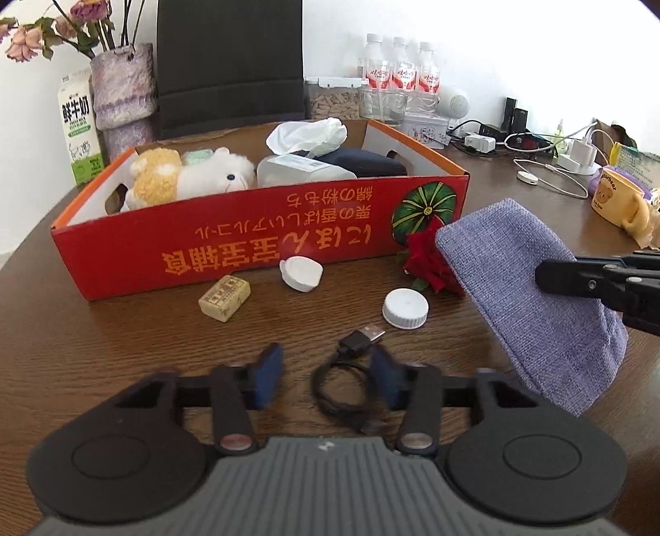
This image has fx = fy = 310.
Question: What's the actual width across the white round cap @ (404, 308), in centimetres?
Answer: Approx. 2.9 cm

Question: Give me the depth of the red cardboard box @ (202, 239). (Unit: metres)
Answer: Approx. 0.197 m

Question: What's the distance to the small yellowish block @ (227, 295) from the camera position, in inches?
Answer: Approx. 7.7 in

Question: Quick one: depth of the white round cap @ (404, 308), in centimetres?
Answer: Approx. 19.3 cm

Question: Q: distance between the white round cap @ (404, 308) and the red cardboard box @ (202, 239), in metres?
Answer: Approx. 0.142 m

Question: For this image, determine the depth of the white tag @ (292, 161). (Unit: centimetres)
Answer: Approx. 24.1 cm

